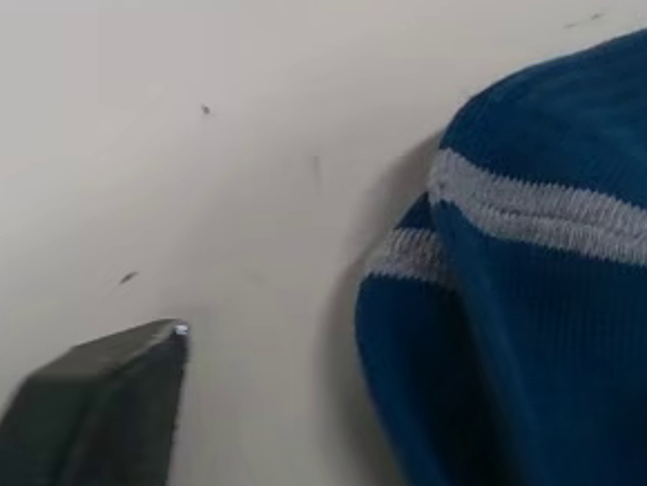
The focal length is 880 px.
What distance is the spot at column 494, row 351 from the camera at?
roughly 9.0 centimetres
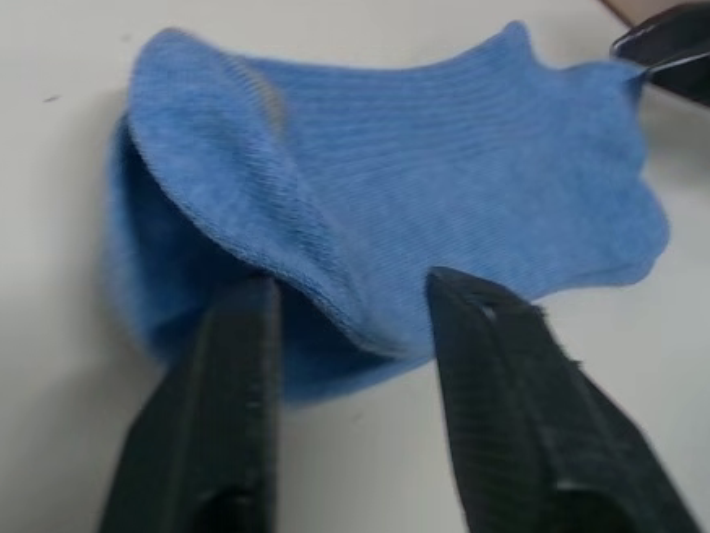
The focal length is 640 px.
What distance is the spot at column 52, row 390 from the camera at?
roughly 10.1 centimetres
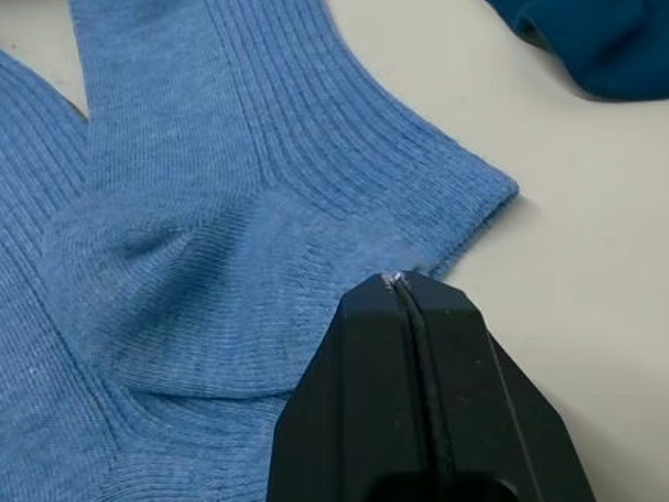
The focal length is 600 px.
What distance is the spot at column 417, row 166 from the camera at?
roughly 14.3 centimetres
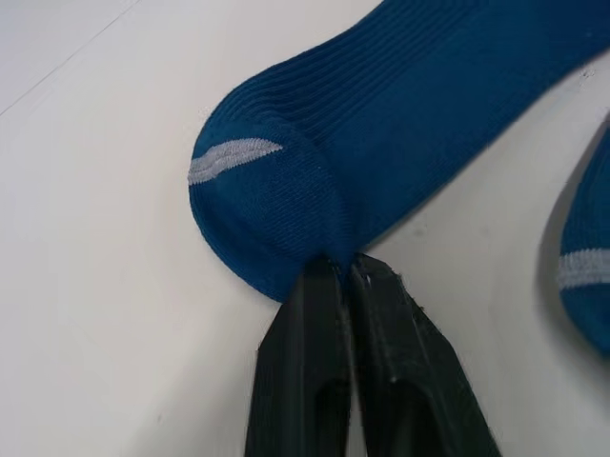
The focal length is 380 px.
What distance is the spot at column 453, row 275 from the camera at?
roughly 9.6 centimetres
